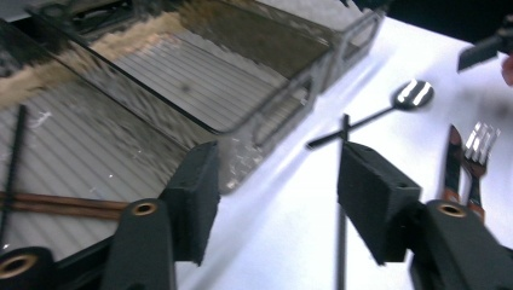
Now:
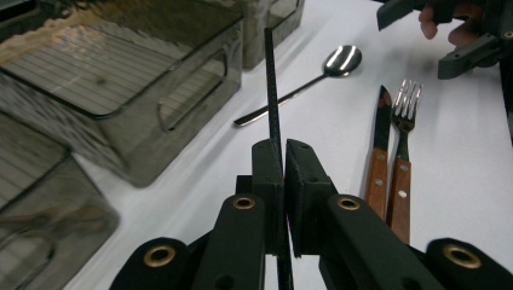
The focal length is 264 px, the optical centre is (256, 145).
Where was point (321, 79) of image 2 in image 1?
[389, 111]
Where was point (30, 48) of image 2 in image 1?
[126, 51]
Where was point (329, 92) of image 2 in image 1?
[398, 125]
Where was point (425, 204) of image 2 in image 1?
hidden
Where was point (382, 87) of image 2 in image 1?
[452, 127]
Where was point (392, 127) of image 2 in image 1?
[463, 169]
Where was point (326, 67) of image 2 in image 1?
[396, 99]
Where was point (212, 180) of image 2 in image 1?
[286, 197]
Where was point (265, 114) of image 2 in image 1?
[336, 139]
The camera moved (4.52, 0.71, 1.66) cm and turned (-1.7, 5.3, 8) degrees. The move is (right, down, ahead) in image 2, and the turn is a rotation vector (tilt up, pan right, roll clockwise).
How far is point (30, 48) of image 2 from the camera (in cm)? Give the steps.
Same point in image 1: (126, 51)
Lens distortion: small
With the camera's turn undone = (126, 51) rotated by (1.7, -5.3, -8) degrees = (79, 59)
Shift in x = 79 - 30 = 49 px
Pixels from centre = 79 - 256 = -177 px
Depth = (focal length * move right - pixels from centre * move ahead) / shift = (264 * 4.52 - (-177) * 1.66) / 49 = (1193.28 - (-293.82)) / 49 = 1487.1 / 49 = 30.3 cm
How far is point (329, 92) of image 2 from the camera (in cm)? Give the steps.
Same point in image 1: (398, 125)
Lens distortion: small
With the camera's turn undone = (398, 125) rotated by (1.7, -5.3, -8) degrees = (364, 101)
Shift in x = 364 - 329 = 35 px
Pixels from centre = 364 - 256 = 108 px
Depth = (focal length * move right - pixels from centre * move ahead) / shift = (264 * 4.52 - 108 * 1.66) / 35 = (1193.28 - 179.28) / 35 = 1014 / 35 = 29.0 cm
